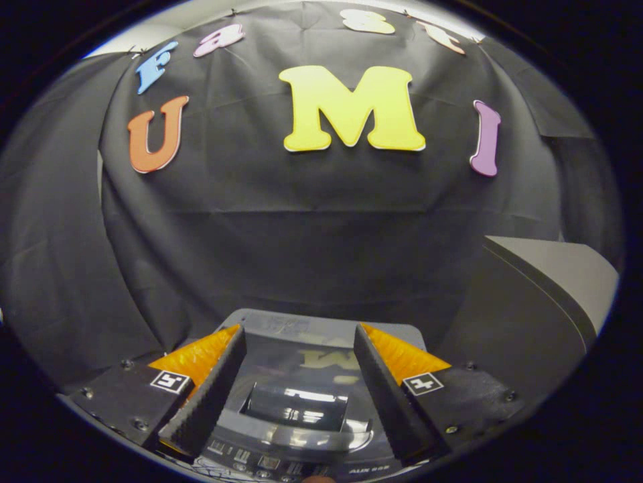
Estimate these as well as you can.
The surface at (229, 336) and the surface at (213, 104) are 70 cm apart.
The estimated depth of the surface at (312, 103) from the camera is 45 cm.
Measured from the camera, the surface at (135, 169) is 54 cm away.
